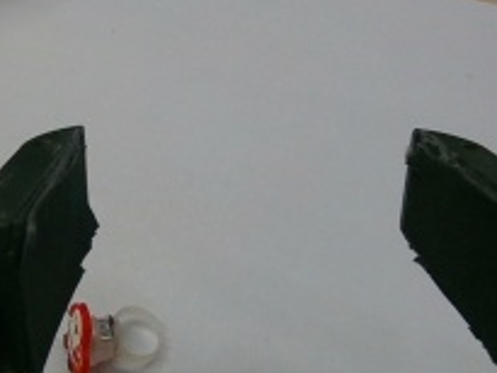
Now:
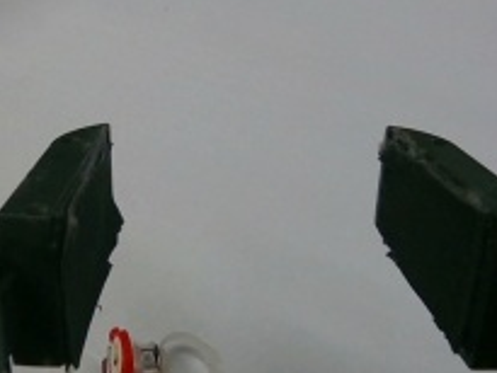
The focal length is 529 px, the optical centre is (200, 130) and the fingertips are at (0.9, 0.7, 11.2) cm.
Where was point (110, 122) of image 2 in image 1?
[84, 124]
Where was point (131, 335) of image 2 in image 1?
[89, 307]
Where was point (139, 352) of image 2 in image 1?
[96, 322]
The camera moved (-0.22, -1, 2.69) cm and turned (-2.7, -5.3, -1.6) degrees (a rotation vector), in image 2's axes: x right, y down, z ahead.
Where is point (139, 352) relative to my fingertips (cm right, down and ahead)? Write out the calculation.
Same point in image 1: (96, 322)
Lens distortion: small
Corrected for the turn = (96, 322) rotated by (2.7, 5.3, 1.6) degrees = (142, 290)
Parallax in y = 290 − 352 = -62 px
Pixels from centre = 290 − 130 = 160 px
Depth = (focal length × move down − pixels from centre × move ahead) / parallax = (529 × (-1) − 160 × 2.69) / (-62) = (-529 − 430.4) / (-62) = -959.4 / (-62) = 15.5 cm
Right of the camera = (x − centre x) × depth / focal length = (139 − 200) × 15.5 / 529 = -1.8 cm
Down from the camera = (y − centre y) × depth / focal length = (352 − 130) × 15.5 / 529 = 6.5 cm
From the fingertips = (right, down, depth) − fingertips = (-1.8, 6.5, 15.5) − (0.9, 0.7, 11.2) = (-2.7, 5.8, 4.3) cm
If I closed now, would that point be between the fingertips? no
